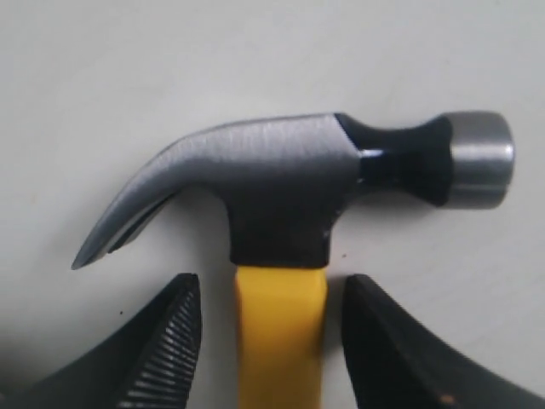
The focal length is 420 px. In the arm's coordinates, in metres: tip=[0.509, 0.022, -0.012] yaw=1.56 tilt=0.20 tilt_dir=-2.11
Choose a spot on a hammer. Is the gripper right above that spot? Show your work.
Hammer: pixel (286, 175)
Where the gripper would land: (269, 300)
Gap right in the picture ≈ 0.006 m
Gap up in the picture ≈ 0.040 m
Picture right, in the arm's axes = (cos(yaw), sin(yaw)) = (cos(1.56), sin(1.56)) = (0.011, 1.000)
Picture up, in the arm's axes = (-sin(yaw), cos(yaw)) = (-1.000, 0.011)
Move = gap right · picture right + gap up · picture up = 0.006 · (0.011, 1.000) + 0.040 · (-1.000, 0.011) = (-0.040, 0.006) m
Goal = tip + move = (0.509, 0.022) + (-0.040, 0.006) = (0.469, 0.028) m
Distance to move = √((-0.040)² + 0.006²) = 0.040 m
Lined up (within 0.02 m)? 0.040 ≥ 0.02, so no
